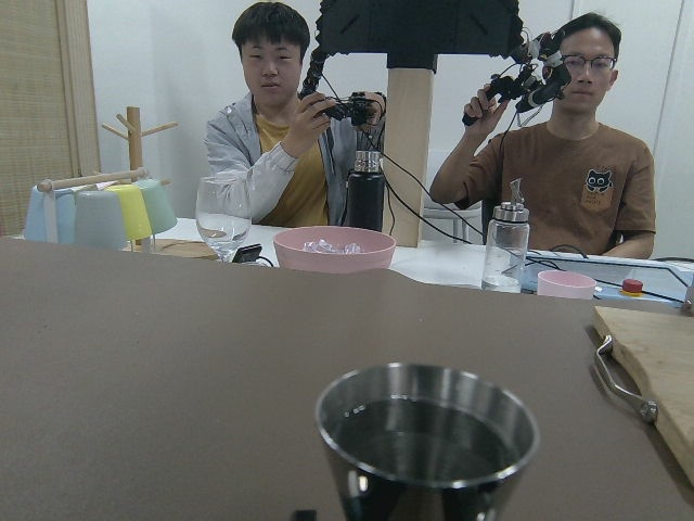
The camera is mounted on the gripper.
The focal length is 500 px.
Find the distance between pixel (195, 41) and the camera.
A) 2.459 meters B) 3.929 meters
A
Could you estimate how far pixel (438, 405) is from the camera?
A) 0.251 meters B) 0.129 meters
B
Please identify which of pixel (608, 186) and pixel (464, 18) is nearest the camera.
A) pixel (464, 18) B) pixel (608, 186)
A
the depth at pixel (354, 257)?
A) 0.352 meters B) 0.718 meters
B
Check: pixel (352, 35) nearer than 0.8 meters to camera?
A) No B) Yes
A
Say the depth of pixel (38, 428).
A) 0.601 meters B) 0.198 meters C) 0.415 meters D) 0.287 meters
D
